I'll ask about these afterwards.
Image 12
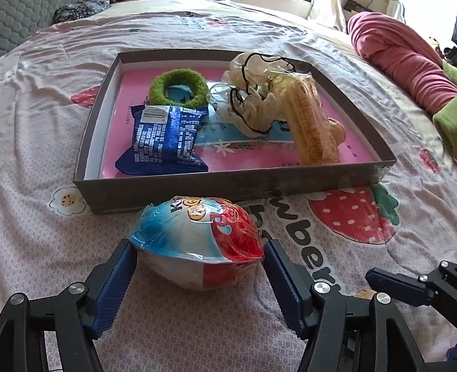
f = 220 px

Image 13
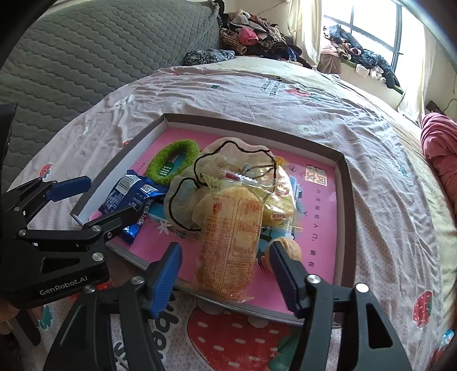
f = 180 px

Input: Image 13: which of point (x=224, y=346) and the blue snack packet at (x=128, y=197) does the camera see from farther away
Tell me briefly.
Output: The blue snack packet at (x=128, y=197) sits farther back.
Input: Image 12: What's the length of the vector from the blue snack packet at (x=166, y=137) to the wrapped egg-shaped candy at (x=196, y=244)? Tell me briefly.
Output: 9.4 centimeters or so.
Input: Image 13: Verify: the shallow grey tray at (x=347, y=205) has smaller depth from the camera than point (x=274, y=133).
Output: Yes.
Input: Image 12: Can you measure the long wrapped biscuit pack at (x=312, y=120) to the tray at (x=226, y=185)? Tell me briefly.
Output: It's about 8.9 centimeters.
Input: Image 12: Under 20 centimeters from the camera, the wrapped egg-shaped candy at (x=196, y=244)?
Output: Yes.
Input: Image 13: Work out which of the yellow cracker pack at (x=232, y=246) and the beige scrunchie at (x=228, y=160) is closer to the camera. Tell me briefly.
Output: The yellow cracker pack.
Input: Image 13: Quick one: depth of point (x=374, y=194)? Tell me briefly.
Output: 20.0 centimeters or so.
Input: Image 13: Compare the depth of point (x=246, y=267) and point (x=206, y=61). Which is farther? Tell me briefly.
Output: Point (x=206, y=61) is farther.
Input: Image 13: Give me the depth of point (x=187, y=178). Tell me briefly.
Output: Approximately 16.7 centimeters.
